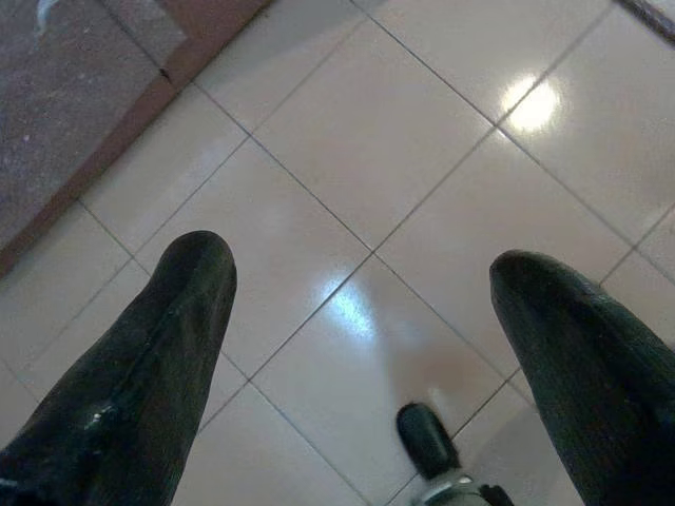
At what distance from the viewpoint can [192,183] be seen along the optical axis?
753mm

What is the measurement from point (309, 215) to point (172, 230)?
0.248 m

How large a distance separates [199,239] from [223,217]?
2.182ft

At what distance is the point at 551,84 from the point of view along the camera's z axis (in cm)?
67.2

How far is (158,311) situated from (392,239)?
629 millimetres

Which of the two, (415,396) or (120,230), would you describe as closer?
(415,396)

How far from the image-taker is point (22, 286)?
80.4 centimetres

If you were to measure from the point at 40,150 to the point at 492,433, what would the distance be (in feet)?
2.495

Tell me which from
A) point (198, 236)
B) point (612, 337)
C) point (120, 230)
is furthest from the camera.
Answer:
point (120, 230)

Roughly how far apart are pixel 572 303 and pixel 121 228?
2.705 feet

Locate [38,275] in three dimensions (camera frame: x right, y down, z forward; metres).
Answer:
(-0.566, 0.044, 0.800)

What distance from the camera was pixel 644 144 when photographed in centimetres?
64.6

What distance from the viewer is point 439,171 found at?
68.6cm

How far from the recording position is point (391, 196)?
694 millimetres

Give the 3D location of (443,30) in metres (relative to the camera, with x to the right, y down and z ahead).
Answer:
(0.168, -0.365, 0.703)

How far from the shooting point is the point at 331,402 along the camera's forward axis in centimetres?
68.2

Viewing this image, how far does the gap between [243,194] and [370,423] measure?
429 mm

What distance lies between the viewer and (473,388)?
0.648 metres

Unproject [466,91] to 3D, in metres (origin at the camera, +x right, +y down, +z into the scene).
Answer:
(0.202, -0.260, 0.690)

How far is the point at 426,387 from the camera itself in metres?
0.660

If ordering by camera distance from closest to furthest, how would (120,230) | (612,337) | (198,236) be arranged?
(612,337), (198,236), (120,230)

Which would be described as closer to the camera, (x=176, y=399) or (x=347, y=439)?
(x=176, y=399)

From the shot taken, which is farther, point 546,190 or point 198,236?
point 546,190
